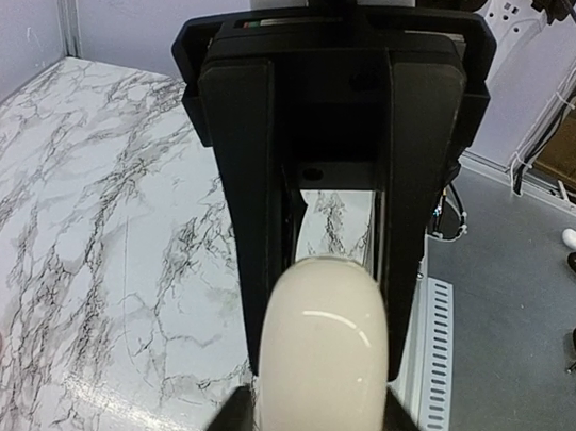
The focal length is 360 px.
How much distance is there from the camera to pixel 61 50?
661 millimetres

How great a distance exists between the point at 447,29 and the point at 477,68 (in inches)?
0.66

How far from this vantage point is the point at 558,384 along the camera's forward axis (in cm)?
34.9

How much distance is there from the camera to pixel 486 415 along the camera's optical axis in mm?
321

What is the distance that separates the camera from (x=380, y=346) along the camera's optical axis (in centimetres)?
7.2

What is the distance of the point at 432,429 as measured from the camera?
0.308 metres

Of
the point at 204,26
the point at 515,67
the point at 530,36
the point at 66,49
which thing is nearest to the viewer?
the point at 204,26

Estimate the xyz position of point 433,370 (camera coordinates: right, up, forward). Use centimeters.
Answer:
(16.1, -17.4, 35.3)

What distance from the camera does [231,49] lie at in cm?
9.4

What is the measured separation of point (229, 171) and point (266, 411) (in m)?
0.058

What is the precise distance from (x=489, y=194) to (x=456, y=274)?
21.9 cm

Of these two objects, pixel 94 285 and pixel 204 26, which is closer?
pixel 204 26

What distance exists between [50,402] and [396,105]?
37.4 centimetres

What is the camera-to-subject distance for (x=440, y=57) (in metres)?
0.084

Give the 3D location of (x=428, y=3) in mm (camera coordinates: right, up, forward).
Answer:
(75, 116, 163)

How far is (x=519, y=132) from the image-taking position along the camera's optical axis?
1.887ft

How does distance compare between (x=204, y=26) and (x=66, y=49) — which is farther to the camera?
(x=66, y=49)

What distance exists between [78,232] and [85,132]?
0.662ft

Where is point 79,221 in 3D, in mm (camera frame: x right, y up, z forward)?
(-261, -8, 399)

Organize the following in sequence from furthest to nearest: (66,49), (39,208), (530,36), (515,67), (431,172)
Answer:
(66,49) > (515,67) > (39,208) > (530,36) > (431,172)

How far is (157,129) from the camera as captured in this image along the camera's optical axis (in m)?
0.531

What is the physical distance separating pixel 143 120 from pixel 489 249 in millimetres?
580
